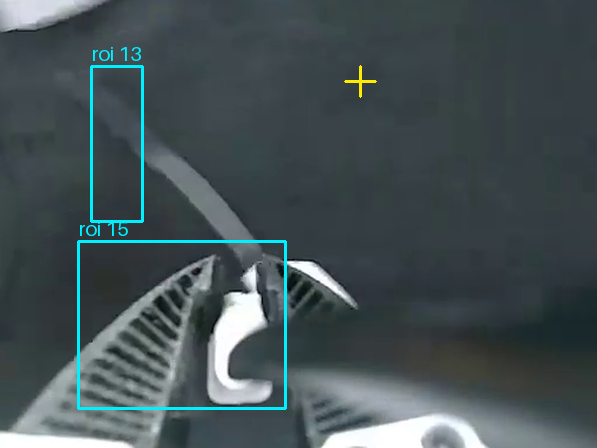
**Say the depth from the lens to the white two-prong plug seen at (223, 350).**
Around 11.5 cm.

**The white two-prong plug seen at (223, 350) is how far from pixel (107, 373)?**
Around 3.0 cm.

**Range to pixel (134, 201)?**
Around 23.3 cm.

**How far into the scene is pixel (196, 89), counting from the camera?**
Around 24.6 cm.

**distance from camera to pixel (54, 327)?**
Around 22.0 cm.

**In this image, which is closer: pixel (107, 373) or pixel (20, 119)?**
Pixel (107, 373).

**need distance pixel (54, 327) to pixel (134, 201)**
Around 6.2 cm.

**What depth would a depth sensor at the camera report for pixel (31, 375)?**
Around 21.6 cm.

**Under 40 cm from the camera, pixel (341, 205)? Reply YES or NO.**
YES.

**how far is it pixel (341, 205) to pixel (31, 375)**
Around 14.8 cm.

